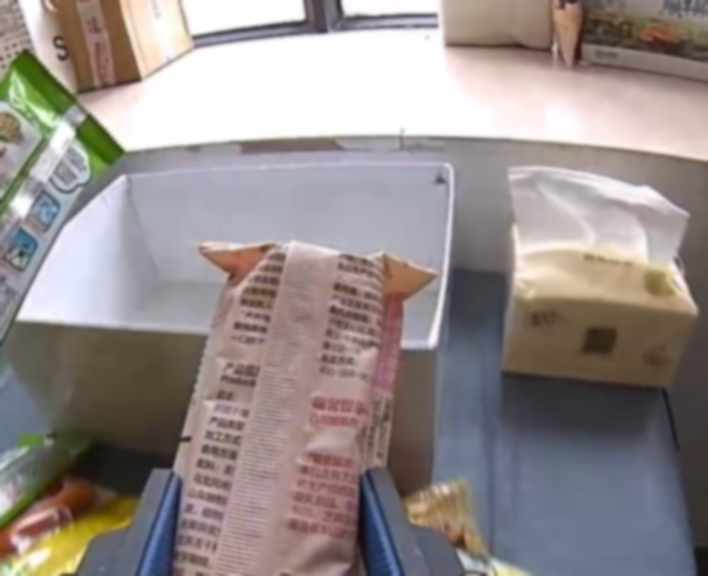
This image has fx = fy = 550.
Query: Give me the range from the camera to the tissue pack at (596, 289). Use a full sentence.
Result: Seen from the camera, the tissue pack at (596, 289) lies at a depth of 13.5 in.
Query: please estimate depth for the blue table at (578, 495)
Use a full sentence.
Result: The distance from the camera to the blue table at (578, 495) comes out to 12.0 in.
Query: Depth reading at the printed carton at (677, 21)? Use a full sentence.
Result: The scene depth at the printed carton at (677, 21) is 22.4 in.
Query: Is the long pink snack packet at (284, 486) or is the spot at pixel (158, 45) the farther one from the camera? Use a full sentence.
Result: Of the long pink snack packet at (284, 486) and the spot at pixel (158, 45), the more distant from the viewpoint is the spot at pixel (158, 45).
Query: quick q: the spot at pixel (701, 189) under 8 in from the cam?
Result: no
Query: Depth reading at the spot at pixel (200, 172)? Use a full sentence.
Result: Looking through the camera, the spot at pixel (200, 172) is about 17.6 in away.
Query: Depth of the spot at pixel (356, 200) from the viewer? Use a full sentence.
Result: Relative to the camera, the spot at pixel (356, 200) sits at a depth of 17.1 in.
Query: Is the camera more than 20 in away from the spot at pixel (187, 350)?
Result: no
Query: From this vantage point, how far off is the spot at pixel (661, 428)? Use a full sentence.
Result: The camera is separated from the spot at pixel (661, 428) by 13.3 in.
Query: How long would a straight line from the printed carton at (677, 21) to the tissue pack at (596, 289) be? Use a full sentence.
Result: A string stretched from the printed carton at (677, 21) to the tissue pack at (596, 289) would measure 19.6 in.
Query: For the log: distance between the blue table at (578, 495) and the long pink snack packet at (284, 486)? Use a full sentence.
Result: The blue table at (578, 495) and the long pink snack packet at (284, 486) sit about 10.4 in from each other.
